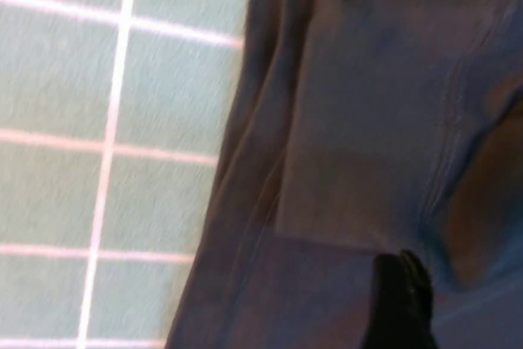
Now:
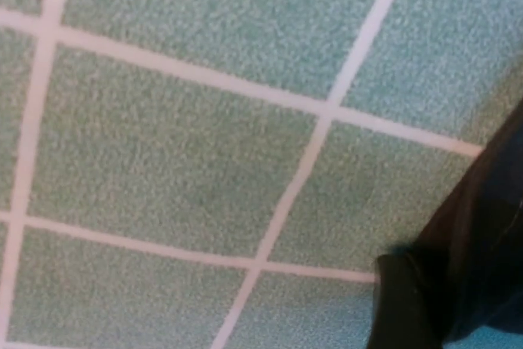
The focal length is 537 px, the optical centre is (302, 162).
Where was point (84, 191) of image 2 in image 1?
out of view
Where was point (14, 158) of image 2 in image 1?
out of view
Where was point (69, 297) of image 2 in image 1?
out of view
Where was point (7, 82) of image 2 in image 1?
out of view
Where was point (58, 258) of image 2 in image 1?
out of view
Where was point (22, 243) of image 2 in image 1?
out of view
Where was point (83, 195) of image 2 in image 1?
out of view
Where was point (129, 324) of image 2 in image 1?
out of view
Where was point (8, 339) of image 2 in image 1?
out of view
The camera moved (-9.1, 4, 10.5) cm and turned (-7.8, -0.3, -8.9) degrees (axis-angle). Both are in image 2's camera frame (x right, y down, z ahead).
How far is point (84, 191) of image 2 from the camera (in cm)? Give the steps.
In image 1: out of view, so can't triangulate
Depth by eye ≈ 10.1 cm
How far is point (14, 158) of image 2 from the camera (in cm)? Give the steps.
In image 1: out of view, so can't triangulate
Depth by eye ≈ 9.5 cm
